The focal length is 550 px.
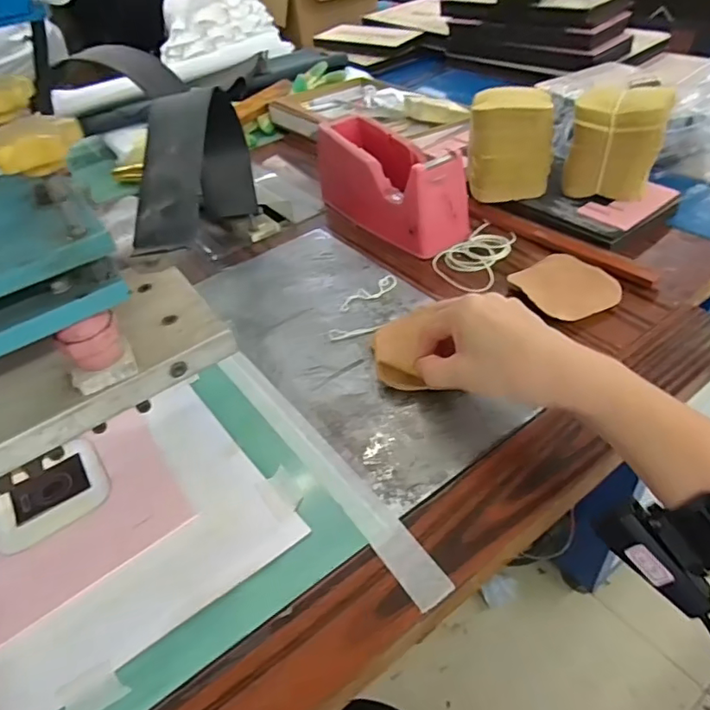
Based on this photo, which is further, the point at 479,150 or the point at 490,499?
the point at 479,150

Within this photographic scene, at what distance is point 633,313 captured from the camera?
472 mm

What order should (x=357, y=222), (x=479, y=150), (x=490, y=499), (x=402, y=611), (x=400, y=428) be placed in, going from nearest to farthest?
(x=402, y=611), (x=490, y=499), (x=400, y=428), (x=479, y=150), (x=357, y=222)

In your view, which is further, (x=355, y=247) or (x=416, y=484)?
(x=355, y=247)

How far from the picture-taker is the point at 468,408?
41.4cm

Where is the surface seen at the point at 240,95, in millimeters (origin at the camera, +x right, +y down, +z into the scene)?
(-184, -418, 878)

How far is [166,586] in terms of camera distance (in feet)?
1.086

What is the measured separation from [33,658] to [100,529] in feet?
0.273

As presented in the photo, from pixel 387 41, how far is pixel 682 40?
52.15 inches

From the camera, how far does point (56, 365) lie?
12.75 inches

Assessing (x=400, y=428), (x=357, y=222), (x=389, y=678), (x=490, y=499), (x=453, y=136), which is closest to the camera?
(x=490, y=499)

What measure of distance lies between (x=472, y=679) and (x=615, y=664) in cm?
25.1

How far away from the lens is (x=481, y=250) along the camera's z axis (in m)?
0.559

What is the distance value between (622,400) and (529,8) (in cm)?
79.6

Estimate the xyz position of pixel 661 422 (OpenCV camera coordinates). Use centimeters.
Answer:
(16.8, 3.7, 29.9)

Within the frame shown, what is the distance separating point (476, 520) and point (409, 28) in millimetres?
1034

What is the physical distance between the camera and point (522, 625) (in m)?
0.999

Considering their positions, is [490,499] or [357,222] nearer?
[490,499]

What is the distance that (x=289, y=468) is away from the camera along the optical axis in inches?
15.33

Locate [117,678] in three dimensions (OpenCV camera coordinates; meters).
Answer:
(-0.129, 0.177, 0.298)

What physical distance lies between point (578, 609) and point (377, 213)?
83.5 cm

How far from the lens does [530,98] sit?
0.565m

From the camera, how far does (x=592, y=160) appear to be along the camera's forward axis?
53.7cm
